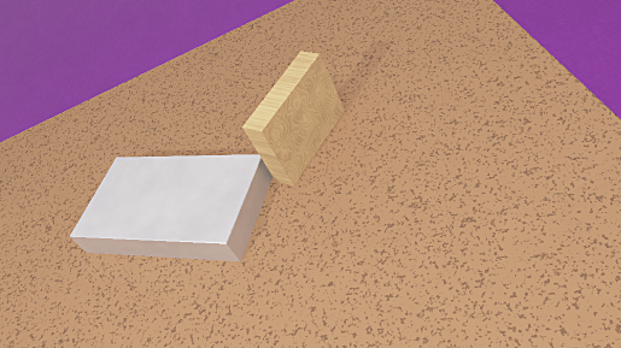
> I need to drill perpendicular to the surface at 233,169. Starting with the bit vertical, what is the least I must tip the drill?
approx. 0 degrees
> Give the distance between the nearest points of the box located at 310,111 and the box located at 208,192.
approx. 0.4 centimetres
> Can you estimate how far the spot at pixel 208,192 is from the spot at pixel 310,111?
approx. 12.7 centimetres
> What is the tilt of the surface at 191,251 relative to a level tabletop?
approx. 90 degrees
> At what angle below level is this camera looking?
approx. 45 degrees
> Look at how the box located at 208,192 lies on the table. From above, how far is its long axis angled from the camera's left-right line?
approx. 16 degrees
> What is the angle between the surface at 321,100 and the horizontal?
approx. 90 degrees
